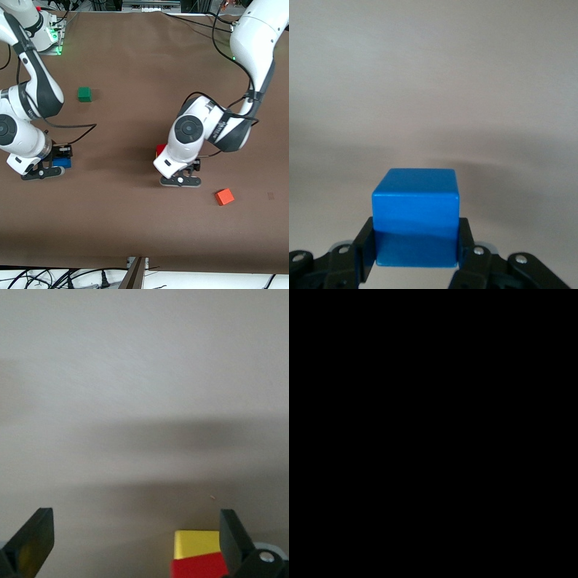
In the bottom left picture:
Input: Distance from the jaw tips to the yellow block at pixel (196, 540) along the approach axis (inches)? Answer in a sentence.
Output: The along-axis distance from the fingertips to the yellow block at pixel (196, 540) works out to 3.6 in.
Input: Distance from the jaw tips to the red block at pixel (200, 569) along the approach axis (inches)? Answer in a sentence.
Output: The along-axis distance from the fingertips to the red block at pixel (200, 569) works out to 1.7 in.
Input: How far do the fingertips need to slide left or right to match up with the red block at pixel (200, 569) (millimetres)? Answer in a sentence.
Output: The off-center distance of the red block at pixel (200, 569) from the gripper centerline is 45 mm to the right.
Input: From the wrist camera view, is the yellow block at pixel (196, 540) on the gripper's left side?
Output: no
